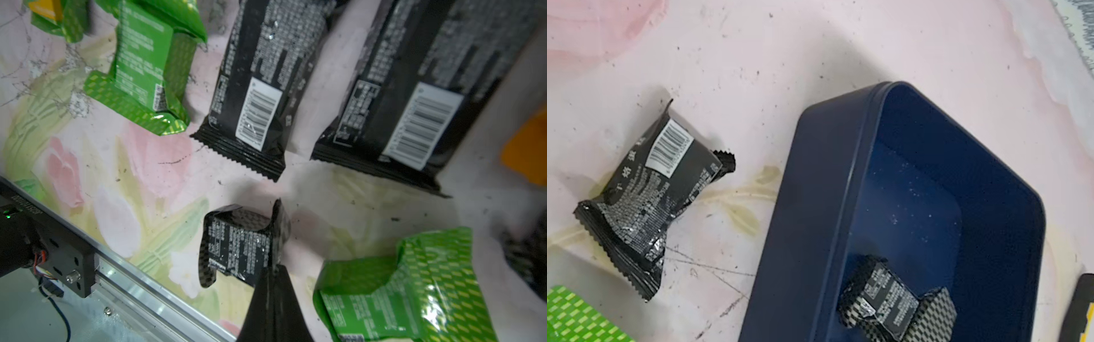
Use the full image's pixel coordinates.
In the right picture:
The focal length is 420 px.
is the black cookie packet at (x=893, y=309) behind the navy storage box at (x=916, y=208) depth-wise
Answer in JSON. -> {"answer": false}
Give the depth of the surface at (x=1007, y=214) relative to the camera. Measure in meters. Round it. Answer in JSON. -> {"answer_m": 0.36}
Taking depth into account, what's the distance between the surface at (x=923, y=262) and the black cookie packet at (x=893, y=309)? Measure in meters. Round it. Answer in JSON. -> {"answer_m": 0.07}
